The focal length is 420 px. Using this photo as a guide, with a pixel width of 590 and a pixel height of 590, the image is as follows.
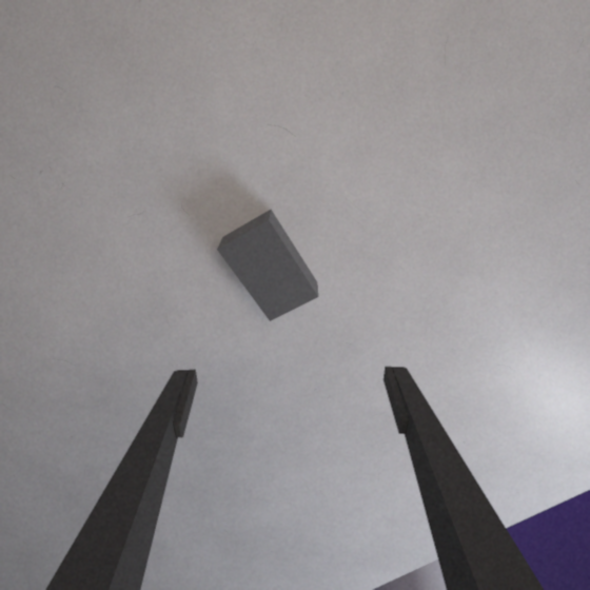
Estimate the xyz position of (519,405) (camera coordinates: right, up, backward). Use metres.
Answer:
(0.145, -0.071, -0.272)

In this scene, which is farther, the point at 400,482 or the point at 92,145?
the point at 400,482

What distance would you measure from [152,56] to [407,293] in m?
0.166

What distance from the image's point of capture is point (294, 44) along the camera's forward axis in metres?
0.175

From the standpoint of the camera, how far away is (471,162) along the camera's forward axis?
0.197m

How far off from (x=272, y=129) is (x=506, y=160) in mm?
109

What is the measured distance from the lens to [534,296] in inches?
9.14

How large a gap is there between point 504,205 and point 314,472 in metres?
0.218

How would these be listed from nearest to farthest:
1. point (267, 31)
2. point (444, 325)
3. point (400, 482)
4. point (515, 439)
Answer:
point (267, 31) → point (444, 325) → point (515, 439) → point (400, 482)

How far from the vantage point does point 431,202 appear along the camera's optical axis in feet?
0.679

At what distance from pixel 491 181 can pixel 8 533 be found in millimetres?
441

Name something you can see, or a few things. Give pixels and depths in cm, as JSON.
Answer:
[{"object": "block", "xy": [269, 266], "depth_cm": 20.7}]

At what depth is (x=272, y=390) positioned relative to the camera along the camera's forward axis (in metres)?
0.269

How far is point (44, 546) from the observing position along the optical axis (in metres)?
0.359

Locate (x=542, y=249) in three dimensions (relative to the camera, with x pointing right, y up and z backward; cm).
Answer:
(12.8, 2.4, -21.8)

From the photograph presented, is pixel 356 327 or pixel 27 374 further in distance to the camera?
pixel 27 374

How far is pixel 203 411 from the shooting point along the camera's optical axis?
27.9cm

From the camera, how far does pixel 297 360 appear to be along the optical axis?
257 millimetres
